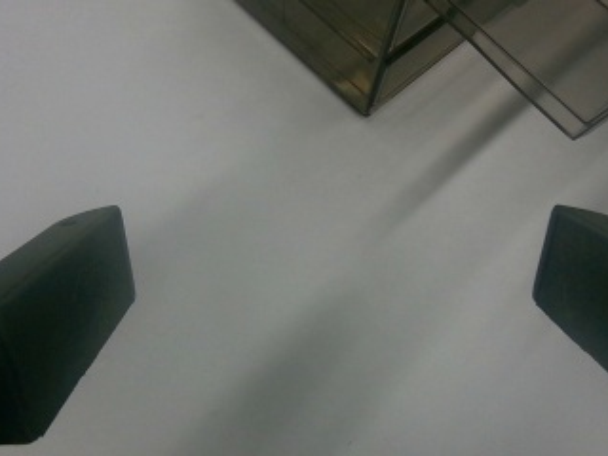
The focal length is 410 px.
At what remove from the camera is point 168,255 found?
6.64 inches

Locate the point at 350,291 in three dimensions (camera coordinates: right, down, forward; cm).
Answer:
(1.9, 2.6, 16.8)

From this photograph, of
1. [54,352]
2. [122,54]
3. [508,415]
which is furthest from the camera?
[122,54]

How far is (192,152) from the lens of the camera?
0.187 m

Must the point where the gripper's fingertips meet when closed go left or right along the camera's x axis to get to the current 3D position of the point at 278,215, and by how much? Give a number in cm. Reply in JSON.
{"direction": "left", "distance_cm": 2.1}

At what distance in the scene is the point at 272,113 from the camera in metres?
0.197

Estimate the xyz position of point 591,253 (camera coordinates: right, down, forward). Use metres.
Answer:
(0.055, 0.005, 0.078)

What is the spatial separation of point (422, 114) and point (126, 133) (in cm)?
14.1

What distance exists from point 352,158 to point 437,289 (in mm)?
69

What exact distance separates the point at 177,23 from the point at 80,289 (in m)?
0.186

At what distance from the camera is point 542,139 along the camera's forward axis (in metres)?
0.201

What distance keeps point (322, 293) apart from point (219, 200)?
60 millimetres

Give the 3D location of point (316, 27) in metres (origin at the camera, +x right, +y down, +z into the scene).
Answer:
(0.005, -0.088, 0.181)

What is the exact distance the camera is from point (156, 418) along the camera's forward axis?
0.481ft

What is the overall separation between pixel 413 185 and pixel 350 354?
0.080 metres

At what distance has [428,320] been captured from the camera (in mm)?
166

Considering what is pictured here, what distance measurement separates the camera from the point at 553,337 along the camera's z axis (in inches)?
6.56

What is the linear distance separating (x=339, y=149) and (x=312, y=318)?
0.079 m

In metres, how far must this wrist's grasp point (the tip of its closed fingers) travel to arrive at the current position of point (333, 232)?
0.065

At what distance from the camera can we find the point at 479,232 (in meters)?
0.181

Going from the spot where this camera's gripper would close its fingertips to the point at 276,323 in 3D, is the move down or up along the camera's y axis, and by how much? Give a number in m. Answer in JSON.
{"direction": "down", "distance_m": 0.035}

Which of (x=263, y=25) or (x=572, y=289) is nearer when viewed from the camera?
(x=572, y=289)

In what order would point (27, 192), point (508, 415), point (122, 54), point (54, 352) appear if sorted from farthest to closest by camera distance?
1. point (122, 54)
2. point (27, 192)
3. point (508, 415)
4. point (54, 352)

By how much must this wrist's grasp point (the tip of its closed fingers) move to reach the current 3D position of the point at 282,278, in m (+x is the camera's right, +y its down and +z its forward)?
(-0.019, 0.018, 0.057)

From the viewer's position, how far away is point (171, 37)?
21.1 centimetres

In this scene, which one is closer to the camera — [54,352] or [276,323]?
[54,352]
